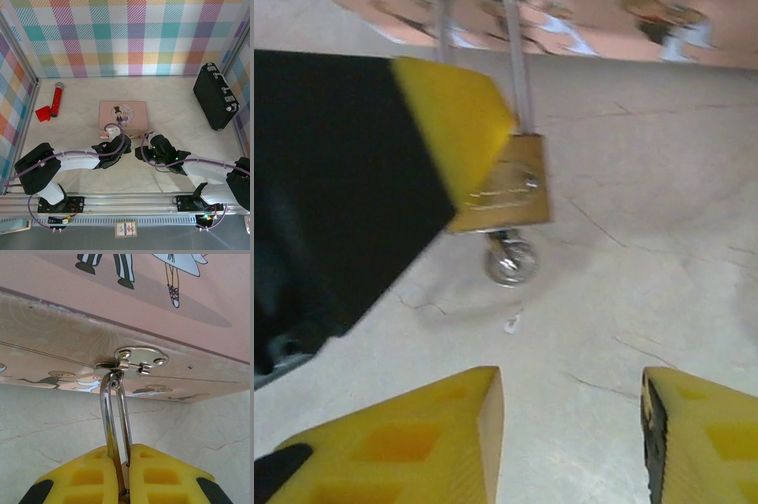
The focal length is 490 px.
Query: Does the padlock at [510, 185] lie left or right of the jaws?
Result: left
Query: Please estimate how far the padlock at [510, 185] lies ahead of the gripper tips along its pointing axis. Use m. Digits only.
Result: 0.056
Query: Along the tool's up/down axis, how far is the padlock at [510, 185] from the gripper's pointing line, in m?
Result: up: 0.019
